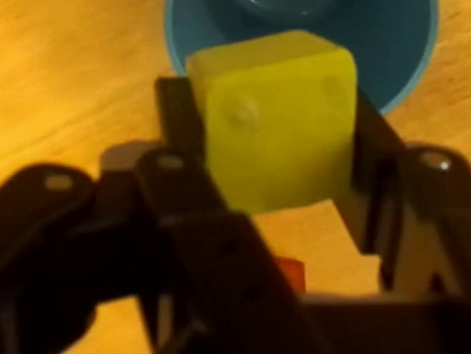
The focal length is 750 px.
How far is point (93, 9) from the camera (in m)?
0.334
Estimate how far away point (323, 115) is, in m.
0.143
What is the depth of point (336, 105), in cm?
14.3
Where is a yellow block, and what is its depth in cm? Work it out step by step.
Pixel: (277, 139)
Opposite edges: (266, 37), (297, 207)
Size in the image = √((297 - 266)² + (207 - 37)²) = 173 px
Physical size ≈ 3.4 cm
Depth = focal length · physical size / size in the image = 750 · 3.4 / 173 = 14.7 cm
